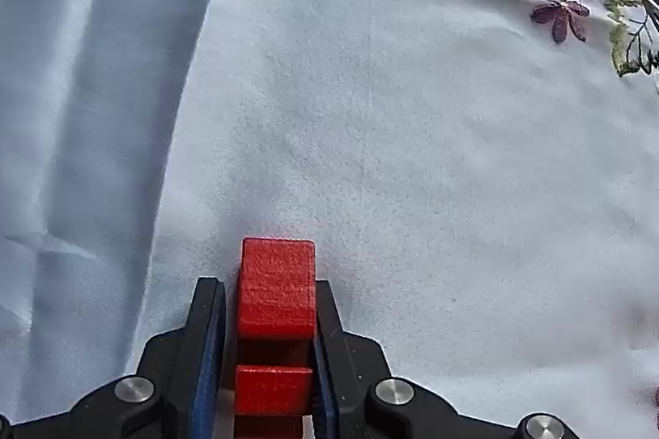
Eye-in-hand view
Depth-wise, which is further back, the embroidered white cloth or the red plastic block at pixel [278, 269]? Answer in a sentence. -> Checking the embroidered white cloth against the red plastic block at pixel [278, 269], the farther from the camera turns out to be the embroidered white cloth.
Grasp planning: width of the red plastic block at pixel [278, 269]? Answer in a sentence. -> Side to side, the width of the red plastic block at pixel [278, 269] is about 1.6 centimetres.
Straight-line distance, the embroidered white cloth at pixel [134, 6] to the red plastic block at pixel [278, 269]? Answer in a sentence. -> The distance of the embroidered white cloth at pixel [134, 6] from the red plastic block at pixel [278, 269] is about 10.2 centimetres.
